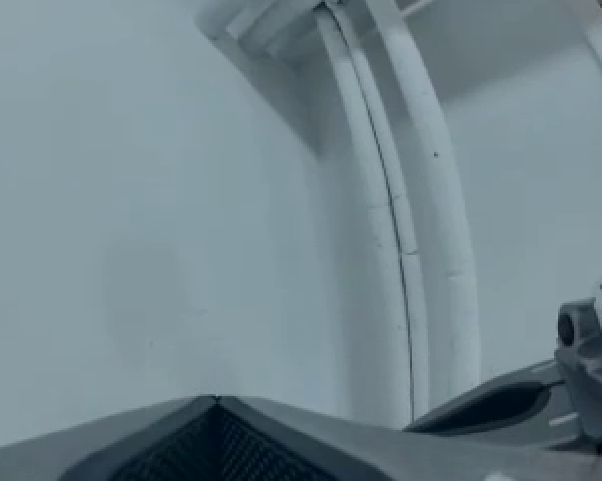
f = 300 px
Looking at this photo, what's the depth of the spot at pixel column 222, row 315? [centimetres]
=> 75 centimeters.
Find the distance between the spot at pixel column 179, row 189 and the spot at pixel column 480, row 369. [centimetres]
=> 89 centimeters.
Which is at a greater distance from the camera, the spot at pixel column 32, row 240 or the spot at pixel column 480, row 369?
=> The spot at pixel column 480, row 369.
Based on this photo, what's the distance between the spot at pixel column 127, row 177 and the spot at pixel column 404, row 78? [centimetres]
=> 77 centimeters.
